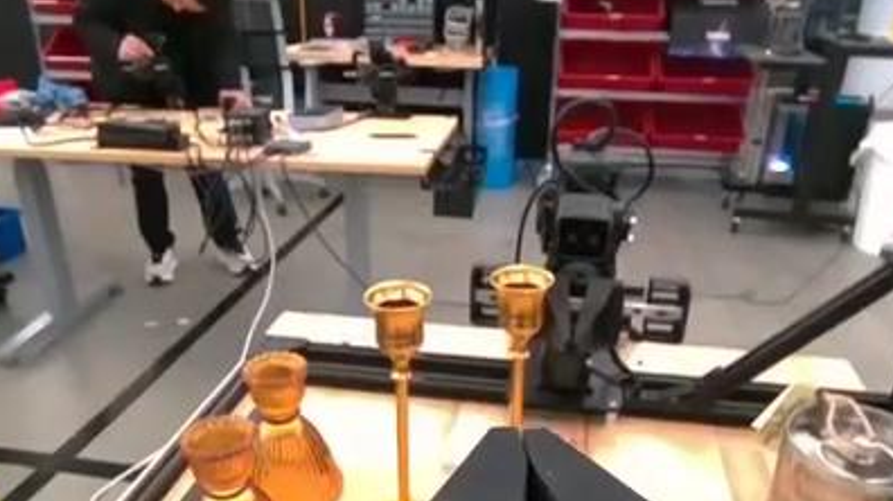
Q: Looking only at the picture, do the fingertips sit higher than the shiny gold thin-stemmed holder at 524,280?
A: no
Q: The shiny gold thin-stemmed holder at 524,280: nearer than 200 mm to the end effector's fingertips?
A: no
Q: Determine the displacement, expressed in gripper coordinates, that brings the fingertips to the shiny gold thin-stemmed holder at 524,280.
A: right 23 mm, down 44 mm, forward 269 mm
